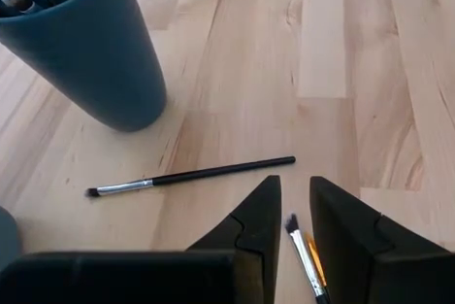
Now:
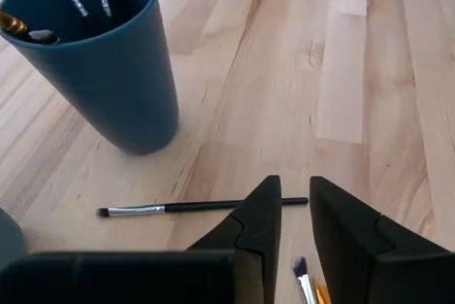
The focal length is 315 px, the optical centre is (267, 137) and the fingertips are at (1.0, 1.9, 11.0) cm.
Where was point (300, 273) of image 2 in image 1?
[292, 230]
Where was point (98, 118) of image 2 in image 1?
[79, 96]
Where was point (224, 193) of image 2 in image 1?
[210, 162]
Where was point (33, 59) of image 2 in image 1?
[1, 36]
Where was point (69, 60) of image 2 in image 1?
[41, 32]
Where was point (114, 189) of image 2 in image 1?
[103, 169]
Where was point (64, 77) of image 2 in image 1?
[38, 53]
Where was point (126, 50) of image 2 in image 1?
[99, 15]
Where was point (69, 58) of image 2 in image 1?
[41, 30]
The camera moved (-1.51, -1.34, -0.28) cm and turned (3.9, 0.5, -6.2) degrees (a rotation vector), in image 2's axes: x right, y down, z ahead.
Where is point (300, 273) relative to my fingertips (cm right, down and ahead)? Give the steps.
Same point in image 1: (292, 230)
Lens distortion: small
Without the rotation = (292, 230) rotated by (-3.9, -0.5, 6.2) degrees = (278, 256)
Parallax in x = 278 - 300 = -22 px
Pixels from centre = 278 - 267 = 11 px
Depth = (focal length * move right - pixels from centre * move ahead) / parallax = (315 * (-1.51) - 11 * (-0.28)) / (-22) = (-475.65 - (-3.08)) / (-22) = -472.57 / (-22) = 21.5 cm
Right of the camera = (x - centre x) * depth / focal length = (300 - 267) * 21.5 / 315 = 2.3 cm
Down from the camera = (y - centre y) * depth / focal length = (273 - 137) * 21.5 / 315 = 9.3 cm
Offset = (right, down, depth) - fingertips = (2.3, 9.3, 21.5) - (1.0, 1.9, 11.0) = (1.3, 7.4, 10.5) cm
Between the fingers? no
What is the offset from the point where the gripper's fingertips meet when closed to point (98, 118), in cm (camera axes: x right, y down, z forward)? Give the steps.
Same point in image 1: (79, 96)
Lens distortion: small
Without the rotation = (79, 96) rotated by (-3.9, -0.5, 6.2) degrees = (81, 97)
Parallax in y = 97 - 118 = -21 px
Pixels from centre = 97 - 137 = -40 px
Depth = (focal length * move down - pixels from centre * move ahead) / parallax = (315 * (-1.34) - (-40) * (-0.28)) / (-21) = (-422.1 - 11.2) / (-21) = -433.3 / (-21) = 20.6 cm
Right of the camera = (x - centre x) * depth / focal length = (98 - 267) * 20.6 / 315 = -11.1 cm
Down from the camera = (y - centre y) * depth / focal length = (118 - 137) * 20.6 / 315 = -1.2 cm
Offset = (right, down, depth) - fingertips = (-11.1, -1.2, 20.6) - (1.0, 1.9, 11.0) = (-12.1, -3.1, 9.6) cm
Between the fingers? no
